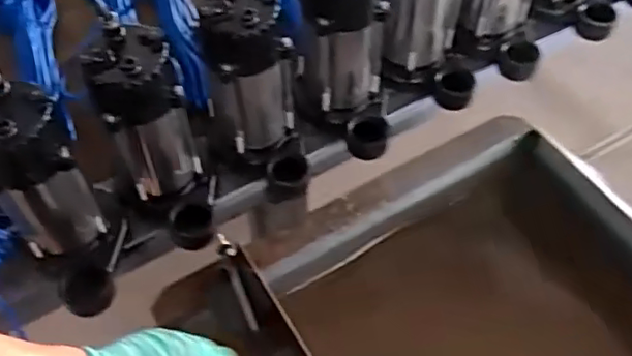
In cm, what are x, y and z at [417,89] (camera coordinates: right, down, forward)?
(14.3, -12.6, 91.0)

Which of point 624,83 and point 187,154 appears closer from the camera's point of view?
point 187,154

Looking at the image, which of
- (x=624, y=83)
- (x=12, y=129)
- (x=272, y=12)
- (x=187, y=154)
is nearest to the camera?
(x=12, y=129)

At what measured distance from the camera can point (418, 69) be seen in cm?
89.7

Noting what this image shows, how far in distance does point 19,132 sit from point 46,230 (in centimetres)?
16.7

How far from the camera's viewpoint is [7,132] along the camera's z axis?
57.4cm

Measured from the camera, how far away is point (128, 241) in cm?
79.7

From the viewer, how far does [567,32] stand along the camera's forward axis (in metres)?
0.986

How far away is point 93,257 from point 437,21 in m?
0.553

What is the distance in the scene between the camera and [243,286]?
27.78 inches

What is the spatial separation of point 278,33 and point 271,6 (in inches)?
1.18

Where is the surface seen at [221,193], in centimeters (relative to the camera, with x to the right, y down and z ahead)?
(-12.1, 1.9, 81.2)

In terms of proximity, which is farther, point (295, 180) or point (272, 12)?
point (295, 180)

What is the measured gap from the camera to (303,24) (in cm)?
71.6

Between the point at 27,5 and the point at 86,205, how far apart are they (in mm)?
426

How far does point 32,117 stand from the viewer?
587mm

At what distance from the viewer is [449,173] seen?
33.49 inches

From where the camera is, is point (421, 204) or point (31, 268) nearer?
point (31, 268)

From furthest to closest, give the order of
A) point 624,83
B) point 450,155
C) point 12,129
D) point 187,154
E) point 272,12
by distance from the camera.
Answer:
point 624,83, point 450,155, point 187,154, point 272,12, point 12,129

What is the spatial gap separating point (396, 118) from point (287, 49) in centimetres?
25.6

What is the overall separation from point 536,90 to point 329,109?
4.217 ft

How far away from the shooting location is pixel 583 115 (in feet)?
6.447

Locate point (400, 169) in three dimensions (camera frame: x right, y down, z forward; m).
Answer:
(0.112, -0.012, 0.852)
